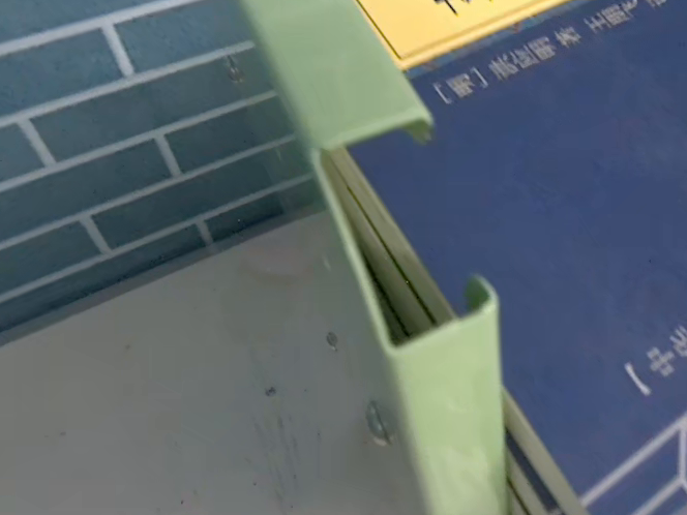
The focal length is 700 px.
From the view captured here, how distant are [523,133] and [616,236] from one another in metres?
0.028

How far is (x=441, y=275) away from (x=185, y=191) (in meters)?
0.459

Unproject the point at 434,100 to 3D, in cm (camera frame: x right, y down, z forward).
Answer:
(1.9, -2.9, 13.9)

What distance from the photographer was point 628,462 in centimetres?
10.2

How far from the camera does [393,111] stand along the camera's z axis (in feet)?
0.244

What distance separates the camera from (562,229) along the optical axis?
0.123 meters

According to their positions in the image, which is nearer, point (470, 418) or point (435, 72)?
point (470, 418)

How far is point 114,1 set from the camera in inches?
17.76

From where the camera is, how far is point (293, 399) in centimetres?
48.3

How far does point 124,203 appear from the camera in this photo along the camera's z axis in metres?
0.550

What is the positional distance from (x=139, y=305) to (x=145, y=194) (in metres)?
0.072

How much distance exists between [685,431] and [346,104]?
0.072m

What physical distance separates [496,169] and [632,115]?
0.032 meters

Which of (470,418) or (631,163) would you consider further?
(631,163)

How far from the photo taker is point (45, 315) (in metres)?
0.592

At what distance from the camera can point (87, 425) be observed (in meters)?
0.505

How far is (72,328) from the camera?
0.553 metres

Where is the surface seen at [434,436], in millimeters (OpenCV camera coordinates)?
(12, 21, 91)

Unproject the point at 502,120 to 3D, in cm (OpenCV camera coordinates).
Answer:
(3.2, -2.5, 13.6)

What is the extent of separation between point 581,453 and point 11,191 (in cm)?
47.6
